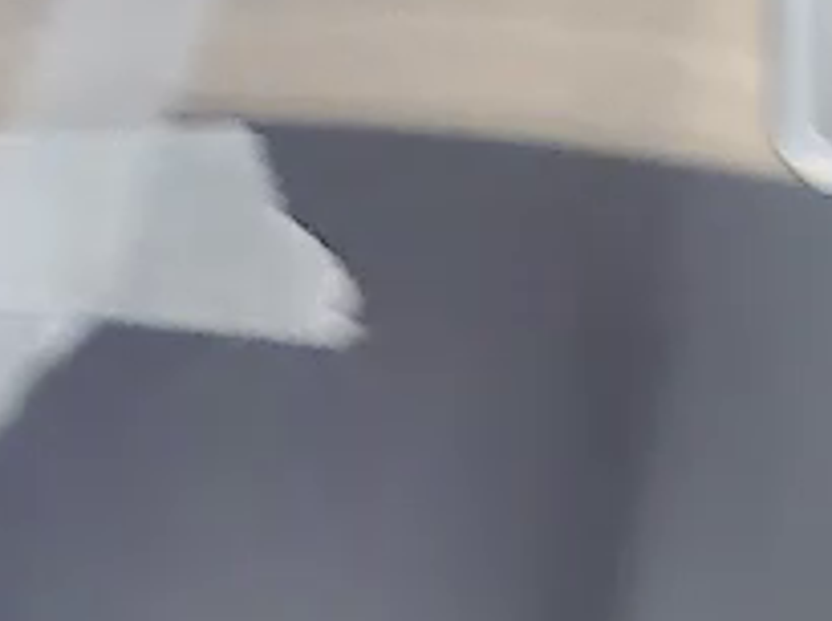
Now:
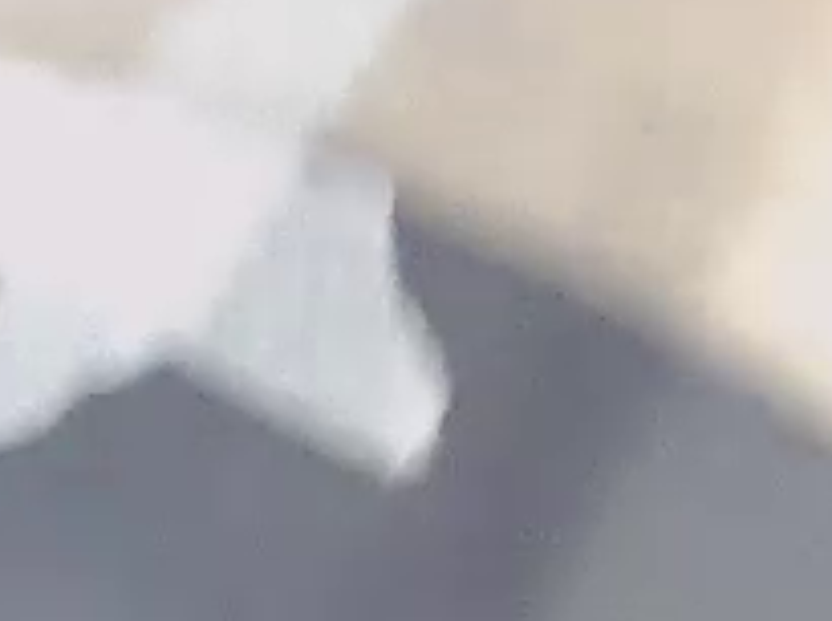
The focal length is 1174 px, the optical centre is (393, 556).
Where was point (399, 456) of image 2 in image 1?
[331, 344]
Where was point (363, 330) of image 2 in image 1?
[266, 247]
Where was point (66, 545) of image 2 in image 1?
[55, 525]
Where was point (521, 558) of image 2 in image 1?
[471, 399]
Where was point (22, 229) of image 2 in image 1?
out of view
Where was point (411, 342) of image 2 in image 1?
[312, 243]
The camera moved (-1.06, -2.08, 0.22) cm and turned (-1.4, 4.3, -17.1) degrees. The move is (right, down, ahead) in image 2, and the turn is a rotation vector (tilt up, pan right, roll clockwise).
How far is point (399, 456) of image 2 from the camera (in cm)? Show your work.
In image 1: (331, 344)
Lens distortion: small
Without the rotation = (331, 344) rotated by (1.4, -4.3, 17.1) degrees = (313, 291)
Disparity in y = 291 - 456 = -165 px
Pixels from centre = 291 - 556 = -265 px
Depth = (focal length × move down - pixels from centre × move ahead) / disparity = (1174 × (-2.08) - (-265) × 0.22) / (-165) = (-2441.92 - (-58.3)) / (-165) = -2383.62 / (-165) = 14.4 cm
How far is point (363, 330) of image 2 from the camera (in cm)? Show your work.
In image 1: (266, 247)
Lens distortion: too large to triangulate
Depth ≈ 14.2 cm
